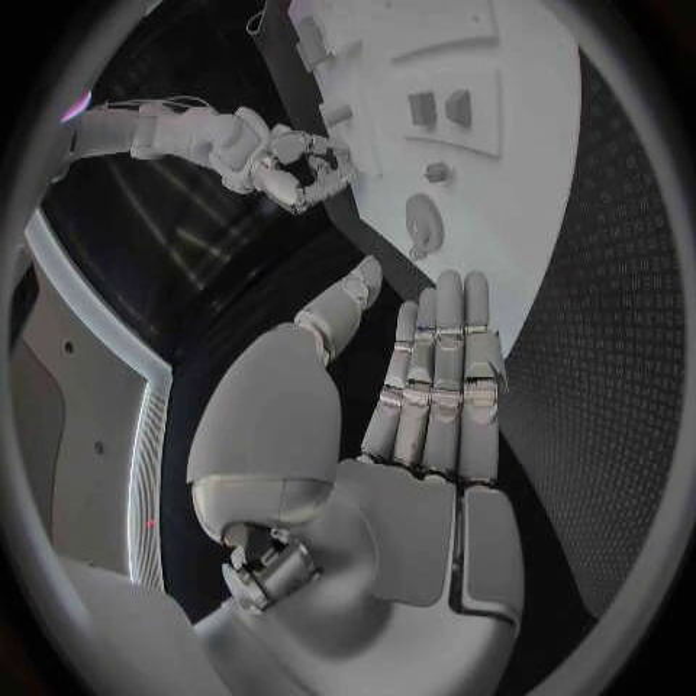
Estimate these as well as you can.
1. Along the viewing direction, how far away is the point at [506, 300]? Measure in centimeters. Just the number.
14.9
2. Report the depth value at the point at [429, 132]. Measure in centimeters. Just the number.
12.4
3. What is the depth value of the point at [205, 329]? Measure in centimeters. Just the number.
161.1
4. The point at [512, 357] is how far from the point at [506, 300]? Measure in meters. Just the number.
0.062
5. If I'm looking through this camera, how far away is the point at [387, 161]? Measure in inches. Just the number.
8.1
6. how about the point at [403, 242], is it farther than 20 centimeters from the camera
yes
